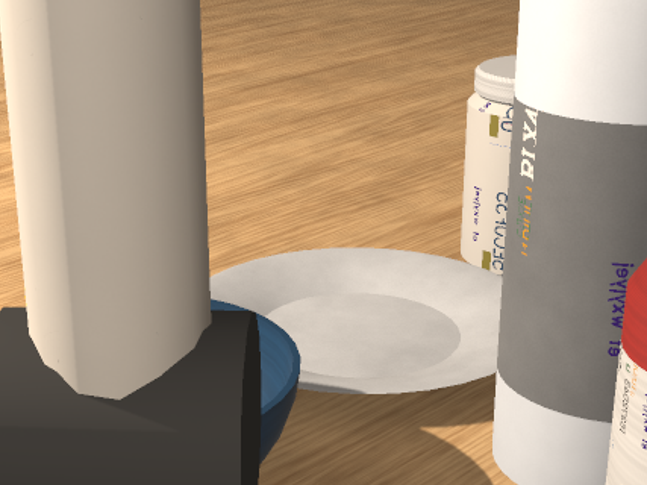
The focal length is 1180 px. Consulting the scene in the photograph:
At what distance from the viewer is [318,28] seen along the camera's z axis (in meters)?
1.475

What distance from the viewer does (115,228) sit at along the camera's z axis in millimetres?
272

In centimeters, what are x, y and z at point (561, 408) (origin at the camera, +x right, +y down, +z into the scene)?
(9.1, 6.4, 46.2)

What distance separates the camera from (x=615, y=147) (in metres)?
0.421

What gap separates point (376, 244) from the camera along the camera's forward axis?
2.466 ft

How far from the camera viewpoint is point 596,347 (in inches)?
17.61

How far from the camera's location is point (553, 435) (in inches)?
18.41

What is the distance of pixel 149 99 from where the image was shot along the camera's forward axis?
0.870 feet

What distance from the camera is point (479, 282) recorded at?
0.656 metres

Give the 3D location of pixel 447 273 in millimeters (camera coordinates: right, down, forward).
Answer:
(69, 17, 670)
